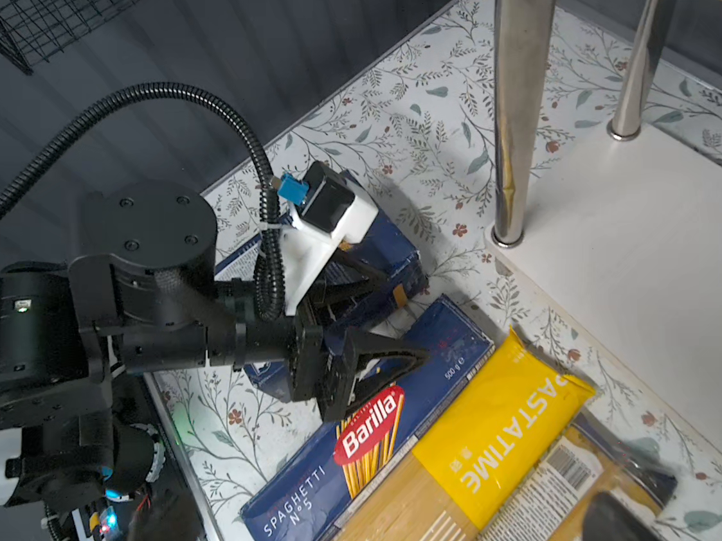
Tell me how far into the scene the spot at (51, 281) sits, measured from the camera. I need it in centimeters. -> Estimated at 26.5 cm.
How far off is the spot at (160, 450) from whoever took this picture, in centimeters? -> Somewhere near 46.5 cm.
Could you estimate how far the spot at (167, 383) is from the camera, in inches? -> 20.0 in.
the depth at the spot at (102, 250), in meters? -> Around 0.216 m.
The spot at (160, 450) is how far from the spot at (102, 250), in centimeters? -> roughly 32.2 cm
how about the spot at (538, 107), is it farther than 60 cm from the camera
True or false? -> false
